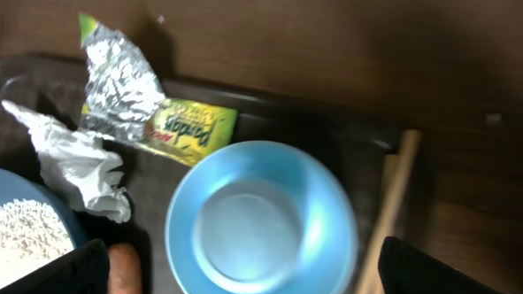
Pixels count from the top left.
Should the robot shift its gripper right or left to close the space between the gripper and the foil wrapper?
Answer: left
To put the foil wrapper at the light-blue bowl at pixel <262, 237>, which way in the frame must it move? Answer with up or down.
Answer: down
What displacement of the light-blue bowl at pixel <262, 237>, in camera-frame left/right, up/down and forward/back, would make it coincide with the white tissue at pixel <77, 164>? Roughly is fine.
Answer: left 142 millimeters, then up 34 millimeters, then forward 90 millimeters
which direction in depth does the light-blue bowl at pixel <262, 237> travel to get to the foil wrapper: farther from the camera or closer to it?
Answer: farther
